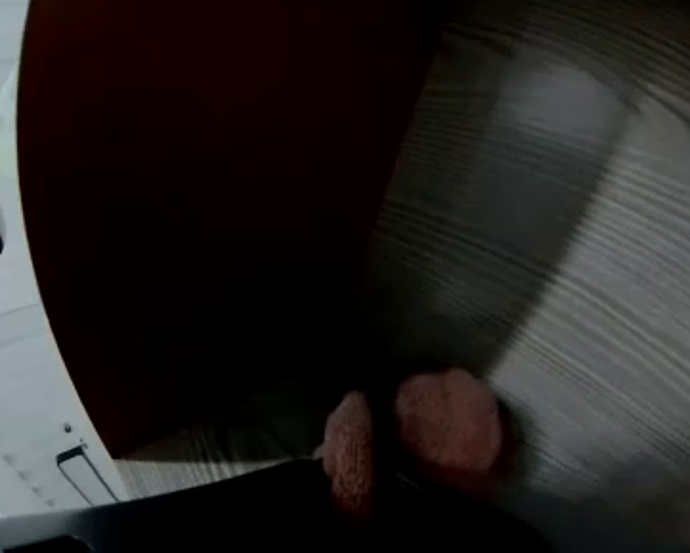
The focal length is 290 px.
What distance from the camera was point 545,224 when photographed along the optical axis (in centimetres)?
9.4

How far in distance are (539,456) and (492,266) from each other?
0.295ft

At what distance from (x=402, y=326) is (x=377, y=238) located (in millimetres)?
47

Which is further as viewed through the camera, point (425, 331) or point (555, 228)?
point (425, 331)

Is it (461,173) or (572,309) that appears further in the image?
(461,173)

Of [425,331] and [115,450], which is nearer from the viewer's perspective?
[115,450]

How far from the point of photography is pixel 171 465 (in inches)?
3.67

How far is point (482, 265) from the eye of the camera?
0.371 ft

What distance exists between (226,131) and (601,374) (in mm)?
150

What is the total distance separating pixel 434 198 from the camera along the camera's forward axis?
0.124 metres

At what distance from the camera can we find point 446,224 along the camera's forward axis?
0.122 metres

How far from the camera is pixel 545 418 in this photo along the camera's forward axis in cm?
9.8

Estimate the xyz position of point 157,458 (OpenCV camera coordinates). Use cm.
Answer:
(-8.0, 7.3, 9.4)

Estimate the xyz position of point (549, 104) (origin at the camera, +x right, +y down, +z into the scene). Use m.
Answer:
(0.073, -0.065, 0.086)

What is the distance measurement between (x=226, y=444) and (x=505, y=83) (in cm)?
18.9

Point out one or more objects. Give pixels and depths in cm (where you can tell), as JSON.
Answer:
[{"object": "red panel", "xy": [195, 167], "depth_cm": 7.3}, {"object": "small pinkish-brown cloth", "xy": [438, 425]}]

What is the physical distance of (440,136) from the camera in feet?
0.385

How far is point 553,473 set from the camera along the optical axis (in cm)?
9.4
